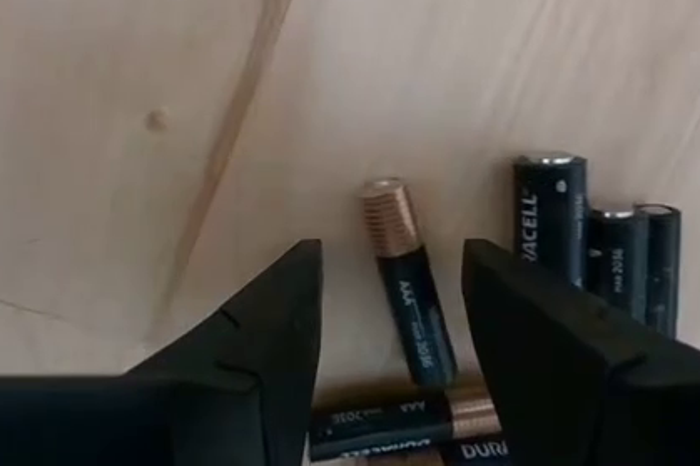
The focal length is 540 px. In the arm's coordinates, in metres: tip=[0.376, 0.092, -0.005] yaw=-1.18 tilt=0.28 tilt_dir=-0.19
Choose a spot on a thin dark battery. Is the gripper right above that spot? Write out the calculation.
Thin dark battery: pixel (408, 288)
Spot straight below the gripper: (392, 260)
Offset right in the picture ≈ 0.003 m
Offset up in the picture ≈ -0.004 m
Picture right, in the arm's axes = (cos(yaw), sin(yaw)) = (cos(-1.18), sin(-1.18)) = (0.381, -0.925)
Picture up, in the arm's axes = (-sin(yaw), cos(yaw)) = (0.925, 0.381)
Move = offset right * picture right + offset up * picture up = 0.003 * (0.381, -0.925) + (-0.004) * (0.925, 0.381) = (-0.003, -0.004) m
Goal = tip + move = (0.376, 0.092) + (-0.003, -0.004) = (0.373, 0.088) m
Distance to move = sqrt((-0.003)^2 + (-0.004)^2) = 0.005 m
Lined up (within 0.02 m)? 0.005 < 0.02, so yes
